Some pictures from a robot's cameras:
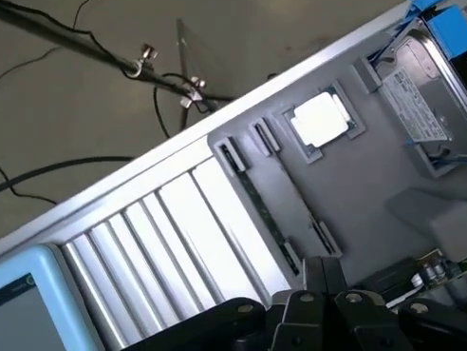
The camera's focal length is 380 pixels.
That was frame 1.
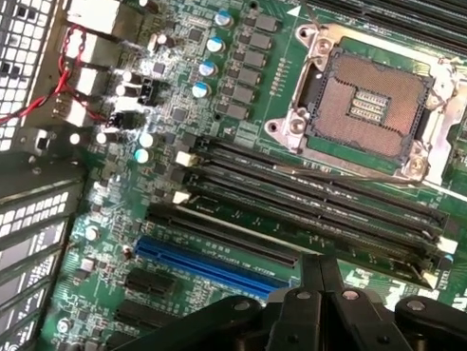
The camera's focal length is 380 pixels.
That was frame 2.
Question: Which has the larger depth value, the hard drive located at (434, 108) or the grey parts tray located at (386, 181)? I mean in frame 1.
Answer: The grey parts tray, I'd say.

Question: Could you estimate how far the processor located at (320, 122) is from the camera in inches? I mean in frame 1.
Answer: Looks like 13.6in.

